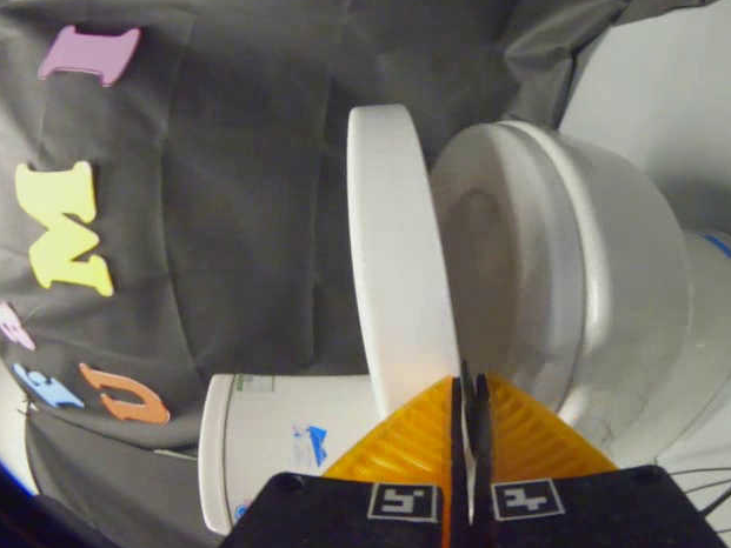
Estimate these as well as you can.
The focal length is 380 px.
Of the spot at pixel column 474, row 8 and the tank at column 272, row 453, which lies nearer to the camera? the tank at column 272, row 453
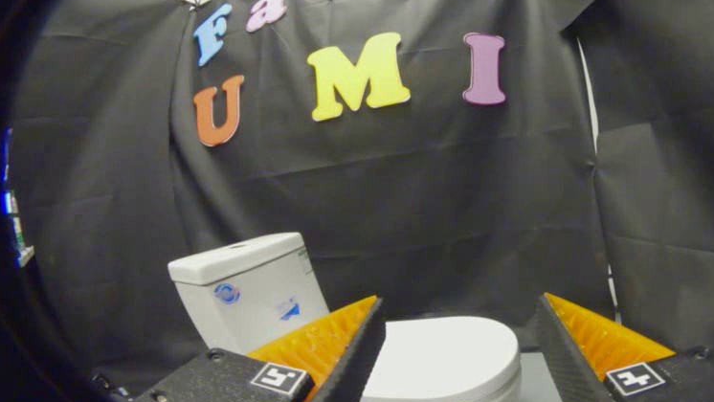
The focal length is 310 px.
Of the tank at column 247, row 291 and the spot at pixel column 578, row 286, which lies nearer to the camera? the tank at column 247, row 291
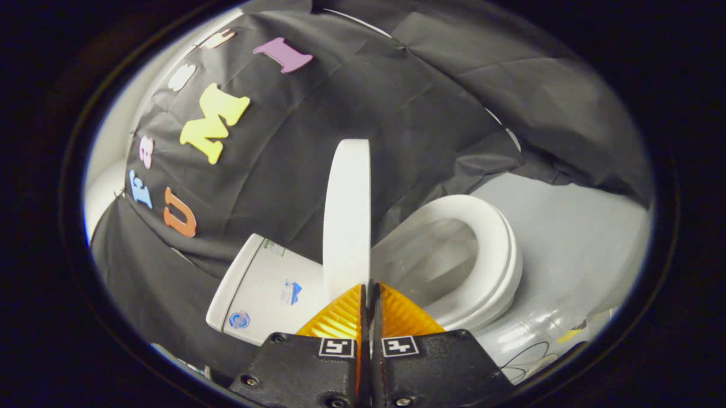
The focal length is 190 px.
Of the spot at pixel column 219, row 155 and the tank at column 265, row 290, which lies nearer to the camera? the tank at column 265, row 290
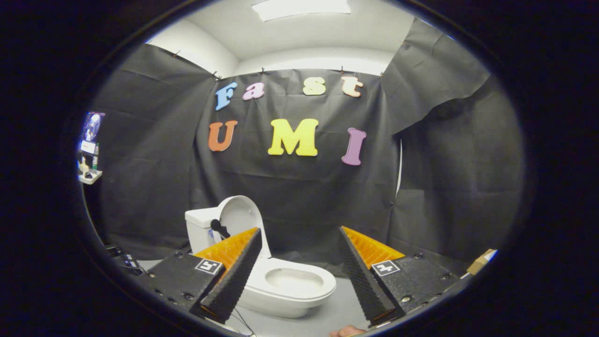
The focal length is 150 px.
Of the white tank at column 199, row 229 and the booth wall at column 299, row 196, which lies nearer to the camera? the white tank
